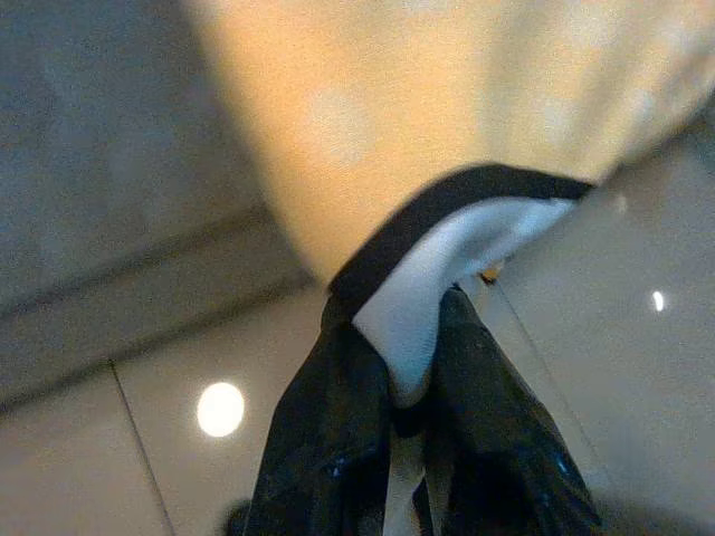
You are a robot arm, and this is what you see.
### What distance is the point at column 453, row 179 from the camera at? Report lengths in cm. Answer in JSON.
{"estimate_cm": 6.2}

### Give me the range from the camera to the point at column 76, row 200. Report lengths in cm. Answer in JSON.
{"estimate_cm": 25.7}

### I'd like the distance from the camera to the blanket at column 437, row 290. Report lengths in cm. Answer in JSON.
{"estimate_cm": 6.4}

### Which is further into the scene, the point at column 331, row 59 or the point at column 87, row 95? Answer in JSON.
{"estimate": "point at column 87, row 95"}

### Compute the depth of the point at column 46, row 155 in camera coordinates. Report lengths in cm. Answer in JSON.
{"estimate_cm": 22.0}

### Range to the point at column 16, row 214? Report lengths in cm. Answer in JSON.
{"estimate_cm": 24.7}

